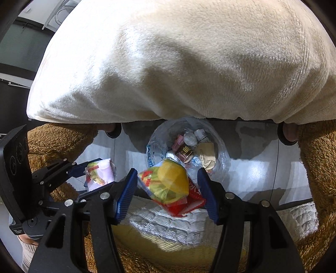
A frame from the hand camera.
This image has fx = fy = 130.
Question: Report the depth value at point (103, 151).
Answer: Estimated at 72.4 centimeters.

Question: How far is point (104, 120) from the grey floor at (252, 167)?
Answer: approx 50.4 centimeters

Question: What distance is point (107, 147) from the camera at?
Answer: It's 70.8 centimeters away.

Question: Is the grey floor at (252, 167) less than 70 centimeters out from the lens? (yes/no)
Answer: Yes

Question: how far apart point (234, 133) and point (107, 147)
Answer: Around 66.7 centimeters.

Question: Where along the depth axis is point (234, 133), counting from the camera?
Answer: I'd say 44.3 centimeters.

Question: Point (226, 154) is how far from the camera?
Answer: It's roughly 31.2 centimeters from the lens.

